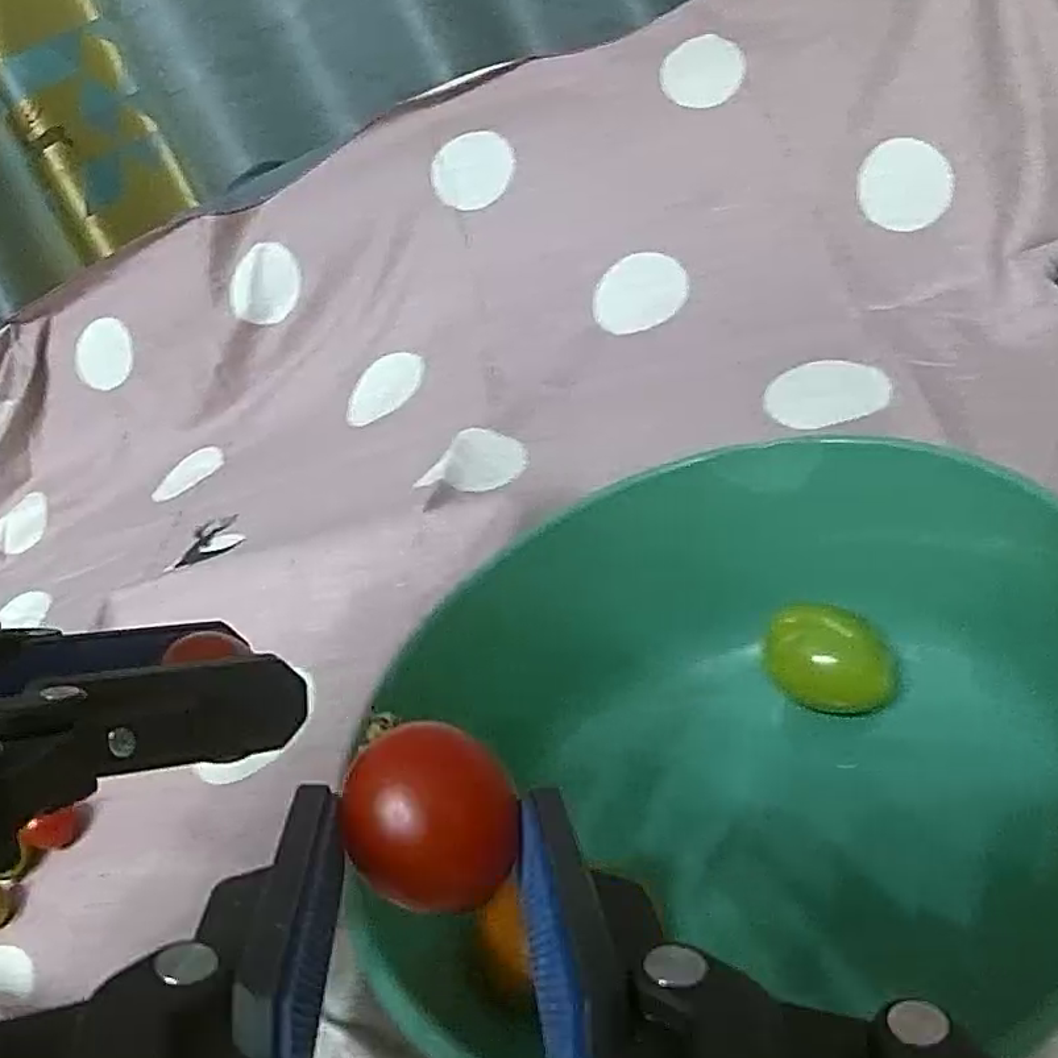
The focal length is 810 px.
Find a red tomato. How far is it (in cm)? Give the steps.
Pixel: (428, 808)
Endpoints: (429, 721), (429, 911)
Apparent span = 911 - 721 = 190 px
Real span ≈ 2.8 cm
Distance from the camera = focal length · real span / apparent span = 810 · 2.8 / 190 = 11.9 cm
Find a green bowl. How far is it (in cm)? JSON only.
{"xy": [970, 843], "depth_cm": 18.2}
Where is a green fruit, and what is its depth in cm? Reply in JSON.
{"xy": [824, 654], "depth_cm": 23.2}
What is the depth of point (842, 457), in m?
0.223
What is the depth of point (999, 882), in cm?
16.8
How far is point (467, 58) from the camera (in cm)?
85.8
